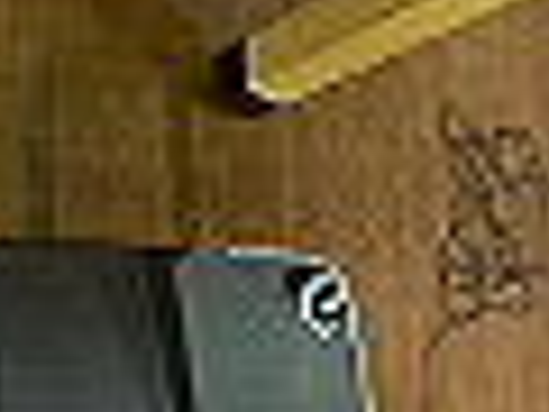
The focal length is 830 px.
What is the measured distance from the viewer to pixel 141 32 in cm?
111.5

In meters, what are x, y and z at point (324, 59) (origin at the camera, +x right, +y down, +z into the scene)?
(0.060, -0.180, 1.057)

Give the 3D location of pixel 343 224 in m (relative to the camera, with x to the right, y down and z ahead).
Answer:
(0.105, 0.030, 1.320)

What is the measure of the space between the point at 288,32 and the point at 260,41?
0.165 ft

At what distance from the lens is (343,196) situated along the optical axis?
1.330 meters

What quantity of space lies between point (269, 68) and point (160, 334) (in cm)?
47.5

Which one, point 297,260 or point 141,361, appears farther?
point 297,260

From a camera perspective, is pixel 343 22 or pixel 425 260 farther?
pixel 425 260

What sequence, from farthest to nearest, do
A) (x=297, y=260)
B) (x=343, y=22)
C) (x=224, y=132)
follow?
(x=224, y=132) → (x=343, y=22) → (x=297, y=260)

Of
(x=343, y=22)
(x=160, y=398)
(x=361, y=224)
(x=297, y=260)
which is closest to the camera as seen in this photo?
(x=160, y=398)

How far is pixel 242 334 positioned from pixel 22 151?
14.89 inches

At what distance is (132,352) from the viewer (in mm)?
723

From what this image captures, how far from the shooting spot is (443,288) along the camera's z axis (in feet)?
4.790

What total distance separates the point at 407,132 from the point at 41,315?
919mm

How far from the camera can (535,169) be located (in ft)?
5.655

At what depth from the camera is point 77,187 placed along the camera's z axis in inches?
39.77

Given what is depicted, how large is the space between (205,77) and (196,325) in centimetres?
52.2

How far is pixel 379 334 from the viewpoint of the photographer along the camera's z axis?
133.3 cm

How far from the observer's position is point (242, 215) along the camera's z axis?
118.2 centimetres

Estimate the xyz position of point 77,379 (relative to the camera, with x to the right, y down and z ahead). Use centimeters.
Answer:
(-16.5, 14.6, 67.4)

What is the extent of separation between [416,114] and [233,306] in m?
0.807

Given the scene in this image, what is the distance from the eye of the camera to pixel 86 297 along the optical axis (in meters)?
0.715
